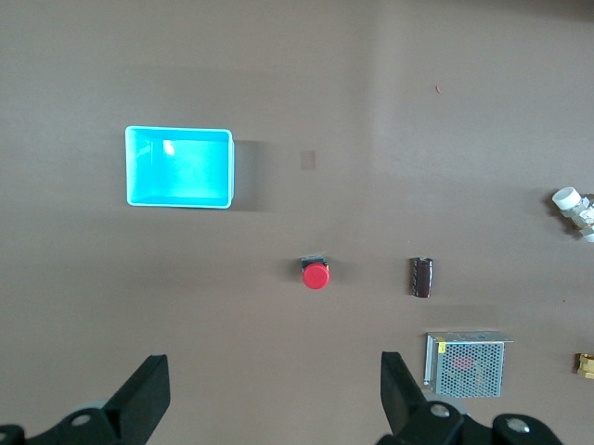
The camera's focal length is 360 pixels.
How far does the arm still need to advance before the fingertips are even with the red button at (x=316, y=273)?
Approx. 0.351 meters.
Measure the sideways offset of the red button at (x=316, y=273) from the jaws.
I'd say 0.034 meters right.
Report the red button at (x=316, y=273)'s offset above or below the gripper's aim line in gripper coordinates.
The gripper should go 0.037 meters down.
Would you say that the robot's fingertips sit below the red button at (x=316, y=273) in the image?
Yes.
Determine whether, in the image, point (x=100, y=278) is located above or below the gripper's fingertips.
In the image, point (x=100, y=278) is above the gripper's fingertips.
